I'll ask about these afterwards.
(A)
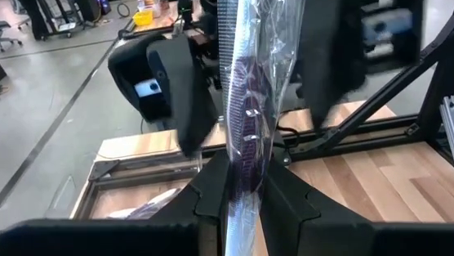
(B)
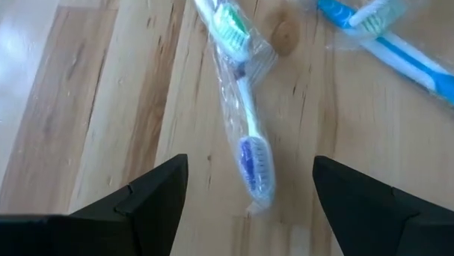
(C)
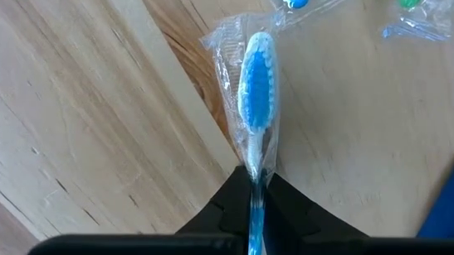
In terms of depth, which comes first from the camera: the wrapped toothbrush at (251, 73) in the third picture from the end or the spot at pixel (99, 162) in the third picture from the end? The closer one is the wrapped toothbrush at (251, 73) in the third picture from the end.
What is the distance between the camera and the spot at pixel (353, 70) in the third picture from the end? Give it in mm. 143 mm, roughly.
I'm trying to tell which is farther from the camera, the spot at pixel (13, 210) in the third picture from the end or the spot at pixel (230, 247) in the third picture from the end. The spot at pixel (13, 210) in the third picture from the end, it's more distant.
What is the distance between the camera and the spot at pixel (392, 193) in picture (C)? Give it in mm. Maybe 109 mm.
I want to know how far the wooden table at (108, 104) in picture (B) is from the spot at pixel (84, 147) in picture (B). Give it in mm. Around 27 mm.
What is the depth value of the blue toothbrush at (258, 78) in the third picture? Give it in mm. That's 86 mm.
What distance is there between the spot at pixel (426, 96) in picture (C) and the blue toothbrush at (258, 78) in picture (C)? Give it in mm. Roughly 65 mm.
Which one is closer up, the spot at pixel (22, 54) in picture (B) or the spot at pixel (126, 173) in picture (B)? Looks like the spot at pixel (126, 173) in picture (B).
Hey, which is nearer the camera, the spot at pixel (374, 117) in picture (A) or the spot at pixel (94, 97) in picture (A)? Should be the spot at pixel (374, 117) in picture (A).
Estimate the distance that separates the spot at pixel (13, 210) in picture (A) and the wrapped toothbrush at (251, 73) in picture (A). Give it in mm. approx 2212 mm
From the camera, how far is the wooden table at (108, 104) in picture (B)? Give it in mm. That's 142 mm.
